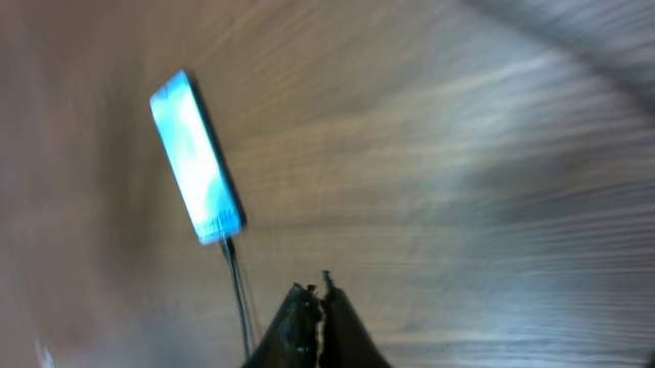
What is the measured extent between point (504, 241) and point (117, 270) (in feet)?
1.687

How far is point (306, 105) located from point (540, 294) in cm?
19.9

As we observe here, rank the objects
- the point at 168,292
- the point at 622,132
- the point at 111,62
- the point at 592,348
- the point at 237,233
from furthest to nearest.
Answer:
the point at 168,292, the point at 111,62, the point at 237,233, the point at 592,348, the point at 622,132

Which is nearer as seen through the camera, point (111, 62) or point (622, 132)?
point (622, 132)

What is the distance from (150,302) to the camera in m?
0.451

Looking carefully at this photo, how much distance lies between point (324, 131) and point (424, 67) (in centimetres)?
8.3

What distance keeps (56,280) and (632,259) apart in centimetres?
83.6

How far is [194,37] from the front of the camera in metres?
0.305

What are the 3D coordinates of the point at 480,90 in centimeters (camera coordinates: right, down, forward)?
(9.0, -5.3, 19.1)

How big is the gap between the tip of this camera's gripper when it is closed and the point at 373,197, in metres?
0.152

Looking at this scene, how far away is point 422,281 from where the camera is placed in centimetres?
23.3

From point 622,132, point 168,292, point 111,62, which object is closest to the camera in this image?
point 622,132

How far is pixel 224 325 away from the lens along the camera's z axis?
370mm

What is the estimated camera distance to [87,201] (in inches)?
19.47

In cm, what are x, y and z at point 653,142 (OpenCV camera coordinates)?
(15.6, -1.9, 15.7)

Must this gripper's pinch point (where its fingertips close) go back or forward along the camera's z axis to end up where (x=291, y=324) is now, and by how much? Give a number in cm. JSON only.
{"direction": "back", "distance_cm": 2.6}

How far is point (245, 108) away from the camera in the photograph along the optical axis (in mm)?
289

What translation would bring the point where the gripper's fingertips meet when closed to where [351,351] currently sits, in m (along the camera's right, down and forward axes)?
(0.005, -0.005, -0.036)

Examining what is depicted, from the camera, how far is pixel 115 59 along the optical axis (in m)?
0.381

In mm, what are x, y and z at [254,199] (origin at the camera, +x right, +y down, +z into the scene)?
(-65, 16, 305)

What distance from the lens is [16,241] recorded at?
2.379 feet

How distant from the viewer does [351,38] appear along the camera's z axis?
0.226m

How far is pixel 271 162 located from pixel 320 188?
5.2cm

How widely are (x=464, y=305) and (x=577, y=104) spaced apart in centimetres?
13.8

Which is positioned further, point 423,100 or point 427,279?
point 427,279

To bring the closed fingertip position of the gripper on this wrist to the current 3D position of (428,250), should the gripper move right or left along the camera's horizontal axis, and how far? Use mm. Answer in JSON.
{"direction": "right", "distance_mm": 71}
